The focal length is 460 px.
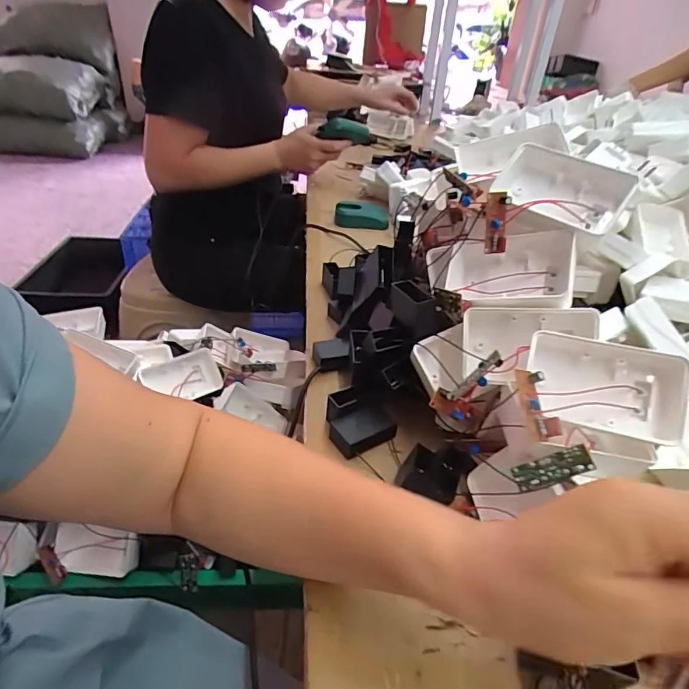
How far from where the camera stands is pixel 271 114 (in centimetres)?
104.9

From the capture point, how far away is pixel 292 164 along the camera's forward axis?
918 mm

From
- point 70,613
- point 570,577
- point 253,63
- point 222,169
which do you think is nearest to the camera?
point 570,577

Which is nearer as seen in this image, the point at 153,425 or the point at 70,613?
the point at 153,425

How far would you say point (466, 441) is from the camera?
13.67 inches

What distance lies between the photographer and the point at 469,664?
0.250 meters

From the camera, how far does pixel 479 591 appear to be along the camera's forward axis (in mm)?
186

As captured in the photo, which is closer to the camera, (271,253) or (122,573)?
(122,573)

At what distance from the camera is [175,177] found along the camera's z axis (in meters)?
0.803

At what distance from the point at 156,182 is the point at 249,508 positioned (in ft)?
2.455

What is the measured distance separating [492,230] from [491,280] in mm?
39

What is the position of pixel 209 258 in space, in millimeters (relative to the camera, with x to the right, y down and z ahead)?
(-314, -201, 1063)

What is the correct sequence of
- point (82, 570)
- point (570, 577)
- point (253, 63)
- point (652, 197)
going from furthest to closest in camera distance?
point (253, 63)
point (652, 197)
point (82, 570)
point (570, 577)

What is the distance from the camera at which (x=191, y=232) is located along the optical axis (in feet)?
3.490

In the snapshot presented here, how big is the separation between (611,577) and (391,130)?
1.443m

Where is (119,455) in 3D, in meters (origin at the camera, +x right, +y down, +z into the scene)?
(-0.122, 0.060, 0.246)

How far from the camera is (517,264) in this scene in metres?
0.358

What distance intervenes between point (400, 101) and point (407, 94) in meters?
0.026

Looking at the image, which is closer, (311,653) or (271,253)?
(311,653)

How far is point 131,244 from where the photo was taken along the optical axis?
1.592 m

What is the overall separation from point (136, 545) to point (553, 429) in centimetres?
46.0

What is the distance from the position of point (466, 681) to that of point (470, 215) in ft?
1.034

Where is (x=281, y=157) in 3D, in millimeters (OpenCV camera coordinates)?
(-126, -374, 914)
